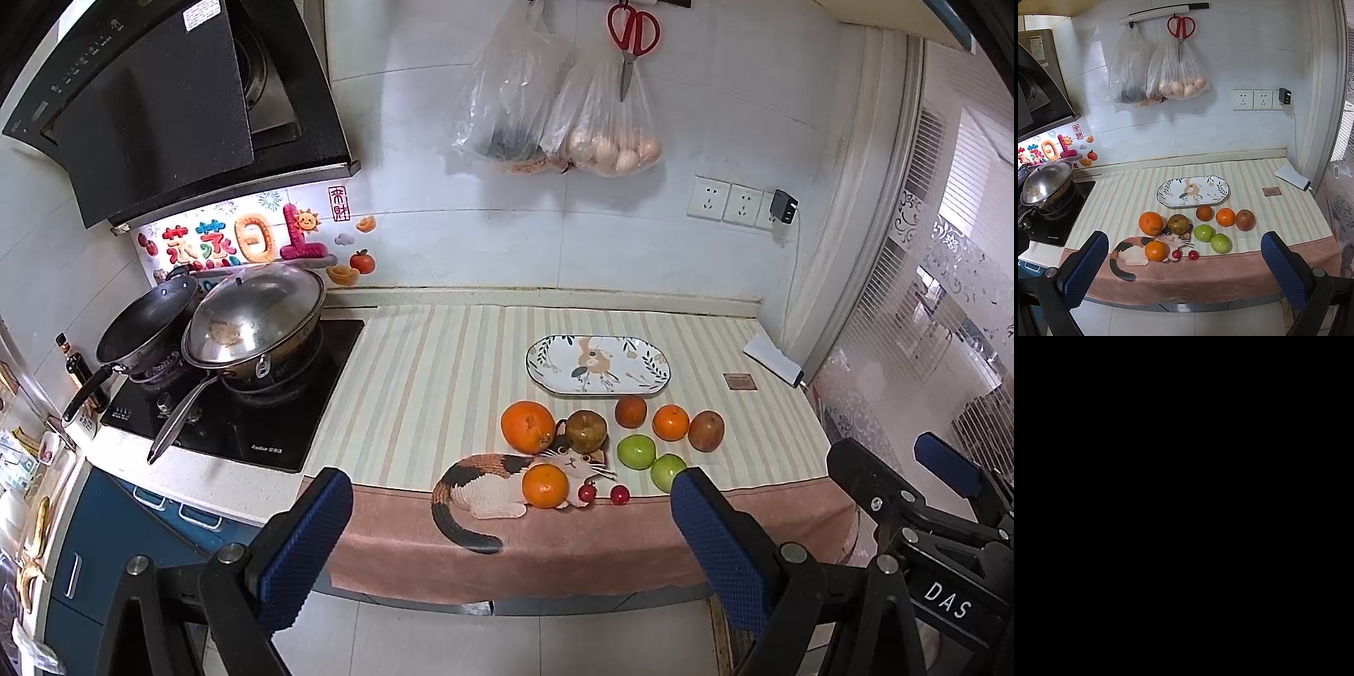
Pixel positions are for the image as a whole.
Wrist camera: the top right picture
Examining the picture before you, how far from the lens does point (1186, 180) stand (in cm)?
75.3

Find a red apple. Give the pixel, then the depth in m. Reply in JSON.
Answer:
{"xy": [1245, 220], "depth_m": 0.523}

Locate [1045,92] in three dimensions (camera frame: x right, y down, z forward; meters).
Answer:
(-0.547, -0.311, 0.522)

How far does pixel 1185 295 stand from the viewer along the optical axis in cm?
46.5

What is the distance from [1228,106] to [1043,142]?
99.1 cm

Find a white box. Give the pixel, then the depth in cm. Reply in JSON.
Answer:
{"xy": [1293, 178], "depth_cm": 69.3}

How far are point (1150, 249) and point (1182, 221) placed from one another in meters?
0.131

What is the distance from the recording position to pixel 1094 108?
2.362 feet

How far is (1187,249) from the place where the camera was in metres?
0.518

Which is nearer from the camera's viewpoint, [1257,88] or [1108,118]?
[1257,88]

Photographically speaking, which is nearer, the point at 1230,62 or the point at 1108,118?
the point at 1230,62

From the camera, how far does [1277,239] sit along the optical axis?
94 millimetres

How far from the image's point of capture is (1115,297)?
1.685 ft

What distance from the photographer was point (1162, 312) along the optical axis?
91.4 cm

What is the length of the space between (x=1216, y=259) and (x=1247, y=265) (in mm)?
92

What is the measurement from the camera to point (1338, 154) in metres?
0.584

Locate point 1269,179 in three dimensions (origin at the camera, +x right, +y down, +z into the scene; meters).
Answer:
(0.352, 0.044, 0.727)

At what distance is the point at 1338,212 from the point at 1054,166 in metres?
1.301

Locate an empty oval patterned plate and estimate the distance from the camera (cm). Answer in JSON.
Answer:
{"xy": [1218, 197], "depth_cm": 67.2}

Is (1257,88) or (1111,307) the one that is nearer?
(1257,88)

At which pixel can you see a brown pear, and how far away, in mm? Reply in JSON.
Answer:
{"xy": [1178, 224], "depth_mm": 542}
